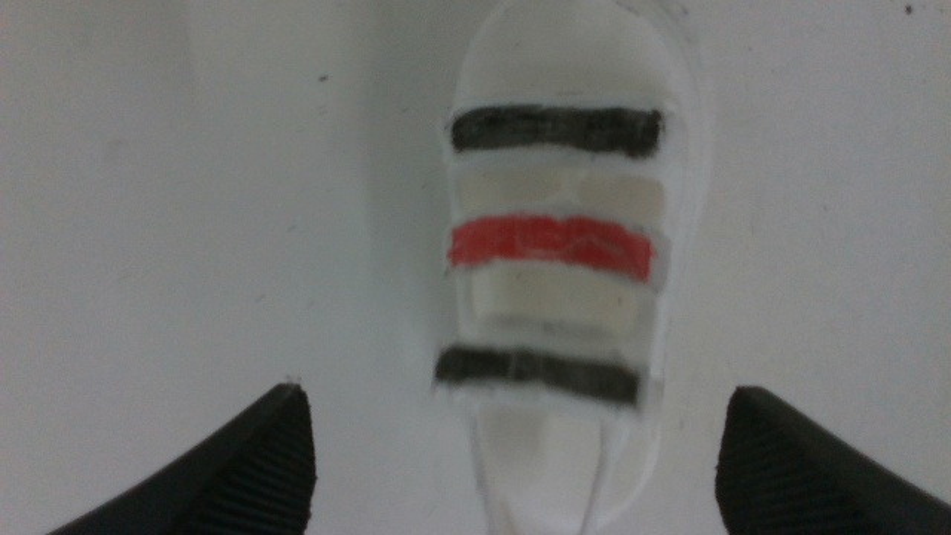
**Operator question: how far should I jog the arm left/right and up/down to center on the shoe at (553, 283), in centimeters? Round it.**
1 cm to the right / 3 cm up

**Would the hand remain short of the shoe at (553, 283) following a 4 cm forward move along its axis? Write 1 for yes and 0 for no.**
0

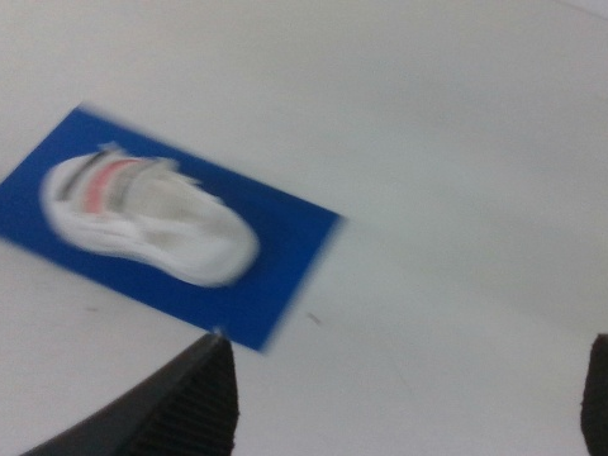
**Would the hand remain short of the shoe following a 40 cm forward move along its axis? Write 1 for yes and 0 for no.**
0

